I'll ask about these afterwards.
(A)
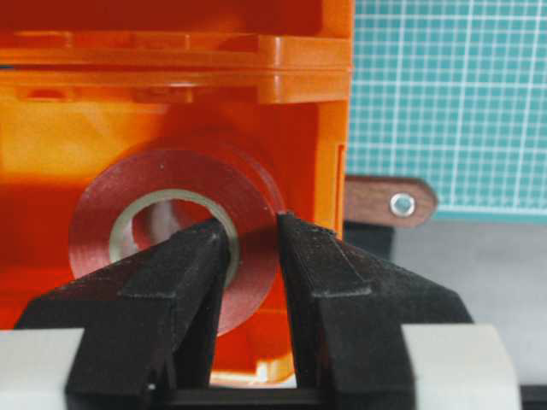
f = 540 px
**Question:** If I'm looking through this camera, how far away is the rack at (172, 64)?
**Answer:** 16 cm

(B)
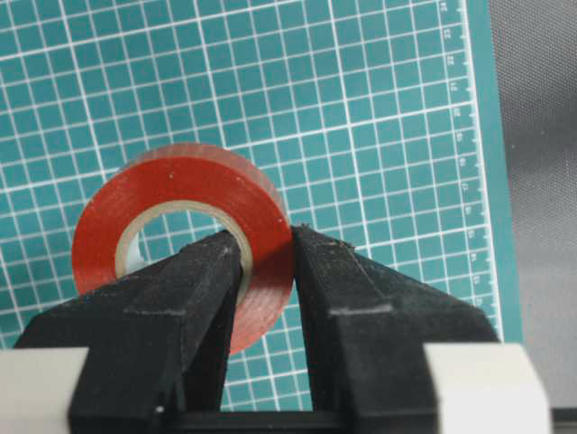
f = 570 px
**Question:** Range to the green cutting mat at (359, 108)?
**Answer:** 23 cm

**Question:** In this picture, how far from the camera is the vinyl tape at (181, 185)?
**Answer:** 14 cm

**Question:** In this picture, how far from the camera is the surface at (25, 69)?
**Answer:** 22 cm

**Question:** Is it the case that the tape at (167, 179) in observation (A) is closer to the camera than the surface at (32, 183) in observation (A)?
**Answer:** yep

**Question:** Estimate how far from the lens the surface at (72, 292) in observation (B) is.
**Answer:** 24 cm

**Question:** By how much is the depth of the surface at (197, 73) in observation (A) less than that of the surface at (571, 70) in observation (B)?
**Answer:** 6 cm

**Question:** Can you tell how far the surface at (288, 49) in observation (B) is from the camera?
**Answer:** 22 cm

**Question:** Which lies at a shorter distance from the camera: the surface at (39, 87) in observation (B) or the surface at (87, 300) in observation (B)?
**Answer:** the surface at (87, 300) in observation (B)

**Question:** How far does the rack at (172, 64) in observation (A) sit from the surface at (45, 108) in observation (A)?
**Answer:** 11 cm

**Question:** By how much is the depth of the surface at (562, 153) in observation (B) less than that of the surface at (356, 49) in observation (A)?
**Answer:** 19 cm

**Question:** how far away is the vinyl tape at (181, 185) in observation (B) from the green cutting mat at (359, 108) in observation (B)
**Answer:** 11 cm

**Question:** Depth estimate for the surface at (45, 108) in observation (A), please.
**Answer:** 24 cm

